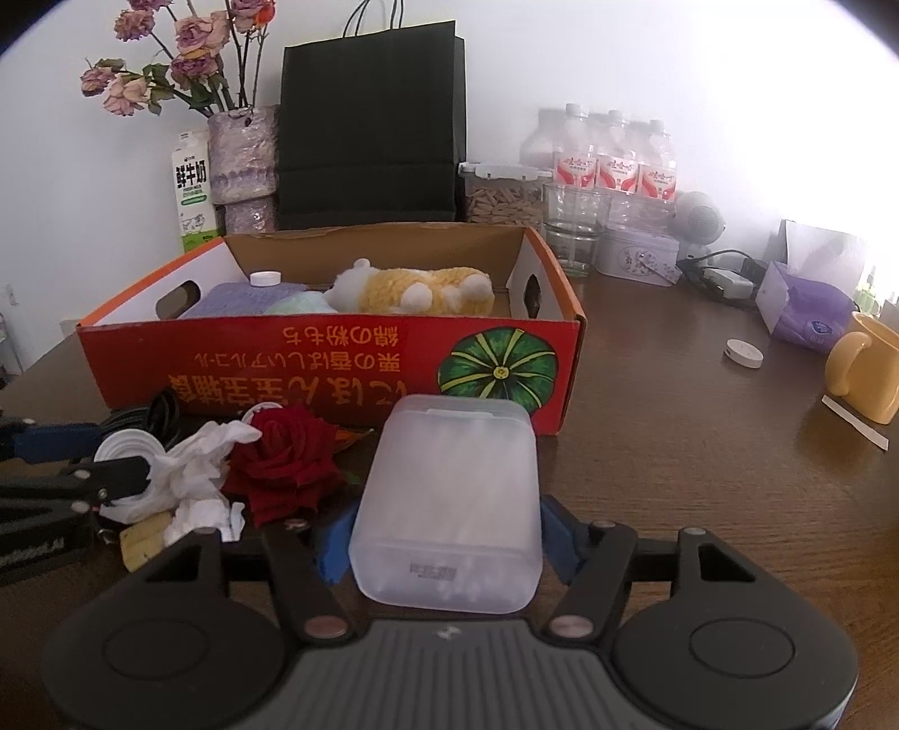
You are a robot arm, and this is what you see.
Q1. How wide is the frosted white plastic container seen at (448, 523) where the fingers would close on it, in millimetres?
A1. 53 millimetres

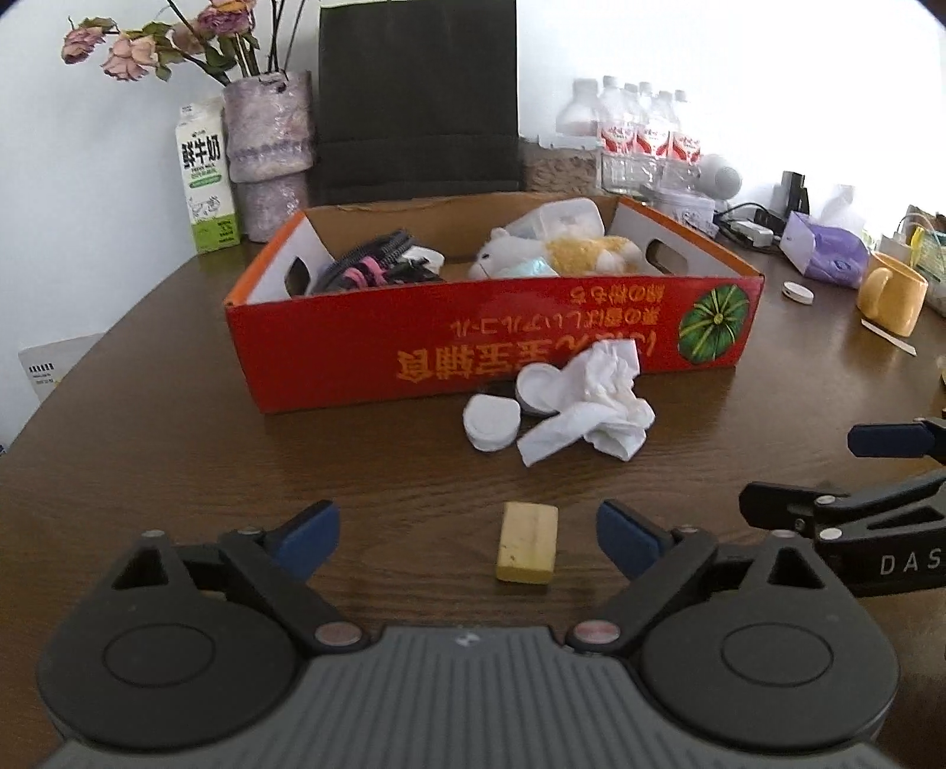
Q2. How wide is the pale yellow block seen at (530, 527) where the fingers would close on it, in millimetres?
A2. 22 millimetres

